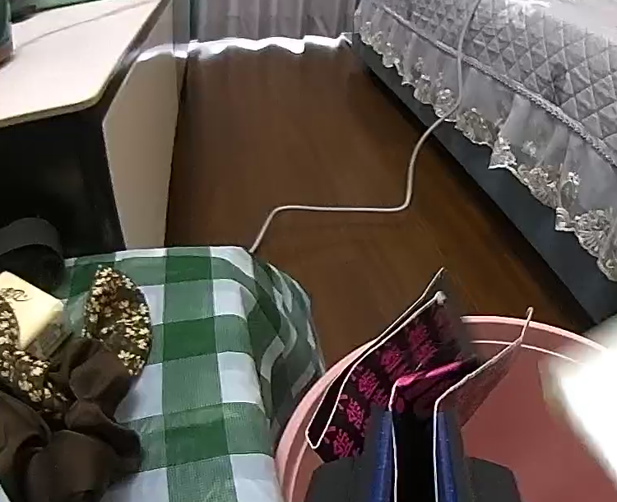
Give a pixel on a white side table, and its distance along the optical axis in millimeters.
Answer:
[31, 63], 329 millimeters

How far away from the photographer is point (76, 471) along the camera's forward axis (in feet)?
0.519

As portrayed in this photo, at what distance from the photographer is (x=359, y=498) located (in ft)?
0.272

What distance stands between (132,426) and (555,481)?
30.4cm

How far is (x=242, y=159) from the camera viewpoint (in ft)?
3.514

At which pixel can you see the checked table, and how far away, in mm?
(187, 402), 216 mm

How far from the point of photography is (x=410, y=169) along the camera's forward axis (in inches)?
40.38

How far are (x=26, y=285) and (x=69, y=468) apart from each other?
120 millimetres

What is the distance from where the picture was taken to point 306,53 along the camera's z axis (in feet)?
5.923

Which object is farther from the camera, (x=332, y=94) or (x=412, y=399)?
(x=332, y=94)

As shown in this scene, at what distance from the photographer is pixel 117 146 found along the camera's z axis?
315 millimetres

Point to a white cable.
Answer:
[351,210]

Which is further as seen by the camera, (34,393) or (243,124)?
(243,124)

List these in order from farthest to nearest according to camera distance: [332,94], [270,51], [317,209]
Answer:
[270,51]
[332,94]
[317,209]

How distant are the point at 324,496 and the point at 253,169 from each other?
3.221 feet

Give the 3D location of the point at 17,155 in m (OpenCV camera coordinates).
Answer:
(-0.169, -0.056, 0.252)

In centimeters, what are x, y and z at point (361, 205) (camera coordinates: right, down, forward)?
(9.6, -8.4, 92.1)

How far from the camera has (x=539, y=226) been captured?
0.709m

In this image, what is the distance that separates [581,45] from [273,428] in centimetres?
60.1

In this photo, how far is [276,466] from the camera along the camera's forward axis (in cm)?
19.5
